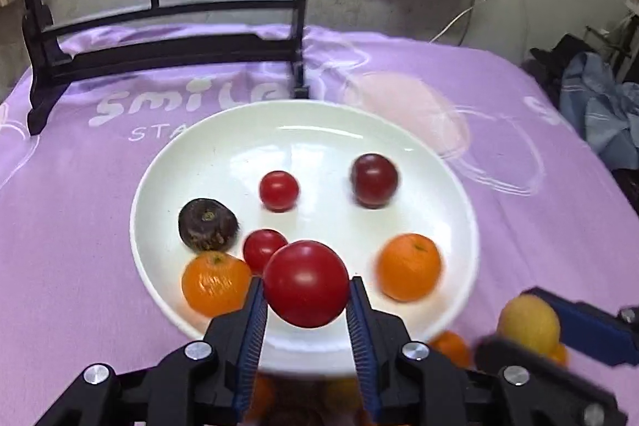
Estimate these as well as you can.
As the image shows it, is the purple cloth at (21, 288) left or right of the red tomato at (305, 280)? Left.
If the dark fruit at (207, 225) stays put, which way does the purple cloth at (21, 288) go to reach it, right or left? Right.
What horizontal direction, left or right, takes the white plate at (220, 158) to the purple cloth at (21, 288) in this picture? Left.
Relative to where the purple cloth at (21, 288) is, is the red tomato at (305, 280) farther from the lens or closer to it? Closer.
